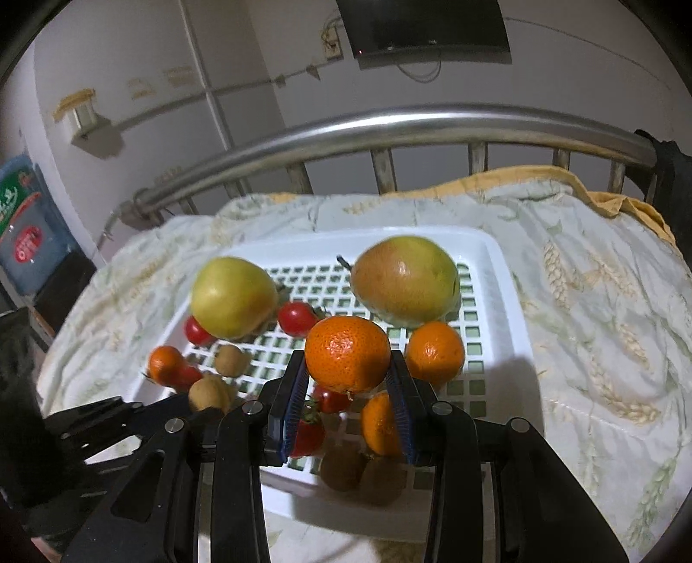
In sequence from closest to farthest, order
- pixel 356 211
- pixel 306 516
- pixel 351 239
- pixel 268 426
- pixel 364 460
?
pixel 268 426 → pixel 306 516 → pixel 364 460 → pixel 351 239 → pixel 356 211

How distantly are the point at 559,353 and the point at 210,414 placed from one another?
9.16 inches

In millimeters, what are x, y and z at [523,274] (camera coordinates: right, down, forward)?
(167, -14, 206)

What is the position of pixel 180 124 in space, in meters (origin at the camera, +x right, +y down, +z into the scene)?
(-0.565, -0.568, 0.659)

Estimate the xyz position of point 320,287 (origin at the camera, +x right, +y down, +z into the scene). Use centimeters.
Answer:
(-2.3, -0.2, 26.2)

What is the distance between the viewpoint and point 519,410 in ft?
0.379

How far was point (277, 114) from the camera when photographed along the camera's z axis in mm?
1203

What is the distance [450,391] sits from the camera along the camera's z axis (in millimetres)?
157

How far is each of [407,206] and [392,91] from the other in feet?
3.699

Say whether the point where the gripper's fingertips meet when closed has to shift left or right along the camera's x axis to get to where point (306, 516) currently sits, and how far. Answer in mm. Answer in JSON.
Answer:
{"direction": "left", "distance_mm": 19}

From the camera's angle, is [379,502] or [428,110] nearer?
[379,502]

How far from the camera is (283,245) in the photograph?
298mm

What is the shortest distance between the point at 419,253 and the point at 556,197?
284mm

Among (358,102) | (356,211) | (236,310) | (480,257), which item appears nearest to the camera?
(236,310)

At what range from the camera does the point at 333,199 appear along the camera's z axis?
0.363 metres

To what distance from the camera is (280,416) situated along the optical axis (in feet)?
0.243

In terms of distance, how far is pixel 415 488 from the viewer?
0.116 m

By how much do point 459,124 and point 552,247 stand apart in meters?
0.196

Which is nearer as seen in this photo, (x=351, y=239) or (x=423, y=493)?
(x=423, y=493)

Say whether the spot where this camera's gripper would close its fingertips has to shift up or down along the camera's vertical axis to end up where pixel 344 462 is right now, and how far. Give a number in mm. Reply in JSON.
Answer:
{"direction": "down", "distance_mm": 55}

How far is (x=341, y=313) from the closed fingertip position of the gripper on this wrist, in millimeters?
102

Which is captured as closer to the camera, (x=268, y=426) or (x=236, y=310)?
(x=268, y=426)

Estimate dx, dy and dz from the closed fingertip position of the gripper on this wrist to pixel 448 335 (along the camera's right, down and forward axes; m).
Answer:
(0.061, -0.009, 0.020)

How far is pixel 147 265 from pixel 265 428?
449 millimetres

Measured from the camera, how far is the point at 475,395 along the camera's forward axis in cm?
14.9

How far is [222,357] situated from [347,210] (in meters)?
0.240

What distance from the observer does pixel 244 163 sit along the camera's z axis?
1.266 ft
